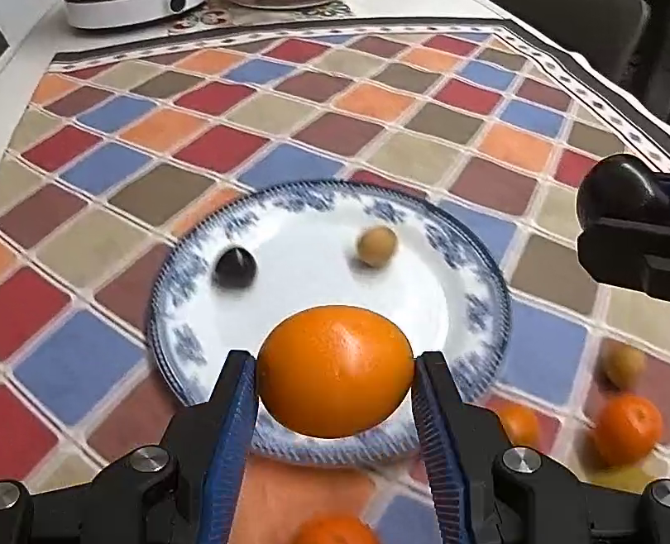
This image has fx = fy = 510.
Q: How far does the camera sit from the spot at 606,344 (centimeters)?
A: ~29 centimeters
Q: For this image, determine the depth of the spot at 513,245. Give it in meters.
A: ~0.35 meters
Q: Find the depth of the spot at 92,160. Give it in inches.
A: ~17 inches
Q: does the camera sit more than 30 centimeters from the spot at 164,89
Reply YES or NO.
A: YES
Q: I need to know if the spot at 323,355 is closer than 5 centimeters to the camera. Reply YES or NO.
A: NO
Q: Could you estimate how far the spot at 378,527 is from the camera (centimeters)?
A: ~22 centimeters
